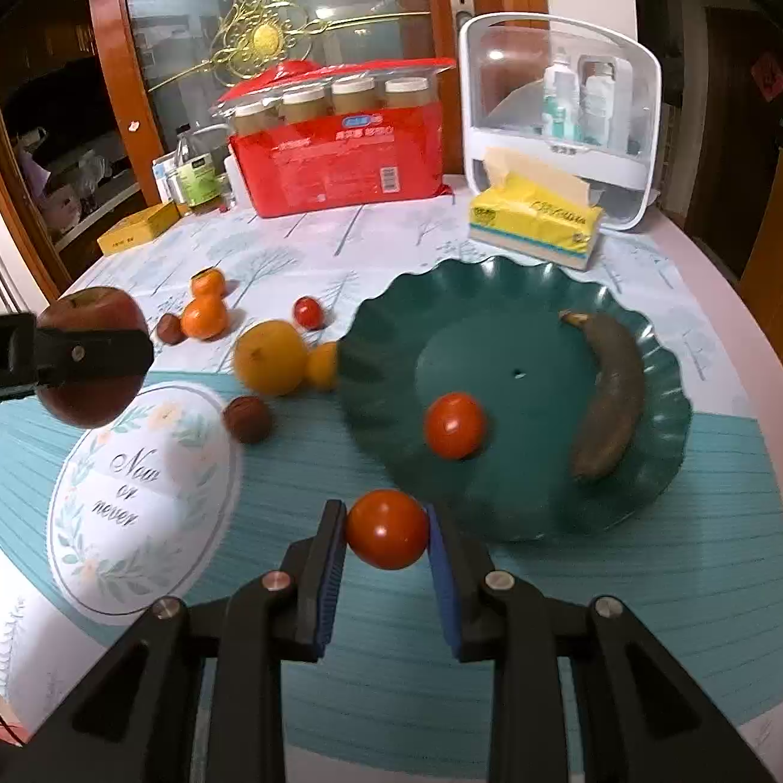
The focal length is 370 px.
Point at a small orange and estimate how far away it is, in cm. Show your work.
Pixel: (323, 365)
Opposite edges: (320, 389), (323, 342)
Size in pixels = √((323 - 320)² + (389 - 342)²) = 47 px
Actual size ≈ 3.1 cm
Distance = focal length · actual size / size in pixels = 370 · 3.1 / 47 = 24.4 cm
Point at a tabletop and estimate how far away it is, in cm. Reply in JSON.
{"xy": [656, 573], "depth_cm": 14.8}
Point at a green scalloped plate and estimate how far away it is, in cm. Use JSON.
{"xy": [505, 290], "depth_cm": 28.5}
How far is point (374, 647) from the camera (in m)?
0.15
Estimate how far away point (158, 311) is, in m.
0.37
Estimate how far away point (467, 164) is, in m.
0.39
